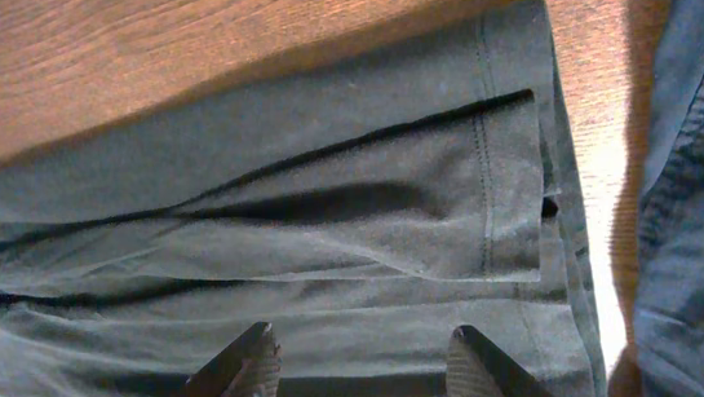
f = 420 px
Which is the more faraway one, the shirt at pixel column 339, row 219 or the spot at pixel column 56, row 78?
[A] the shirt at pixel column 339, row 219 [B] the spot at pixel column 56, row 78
[B]
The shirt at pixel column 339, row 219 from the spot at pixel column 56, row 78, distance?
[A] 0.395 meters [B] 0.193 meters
[B]
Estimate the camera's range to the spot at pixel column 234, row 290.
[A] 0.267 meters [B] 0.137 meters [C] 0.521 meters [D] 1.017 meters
[A]
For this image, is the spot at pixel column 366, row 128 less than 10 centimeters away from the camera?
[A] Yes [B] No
[B]
